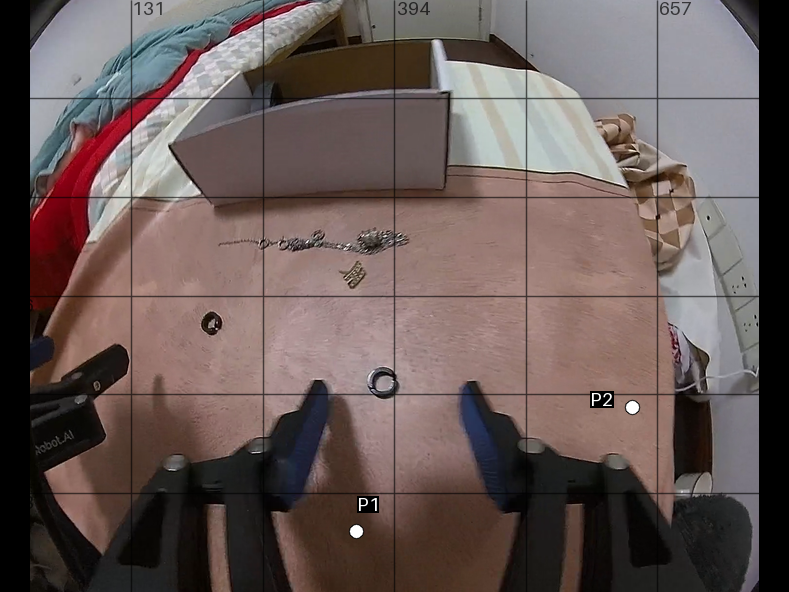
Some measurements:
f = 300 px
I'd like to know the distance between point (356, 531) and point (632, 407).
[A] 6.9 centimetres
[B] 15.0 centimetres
[B] 15.0 centimetres
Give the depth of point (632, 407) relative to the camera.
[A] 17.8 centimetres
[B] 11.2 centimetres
[B] 11.2 centimetres
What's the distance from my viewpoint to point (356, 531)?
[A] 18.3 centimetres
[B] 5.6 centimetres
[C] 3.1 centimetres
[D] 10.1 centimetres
[D] 10.1 centimetres
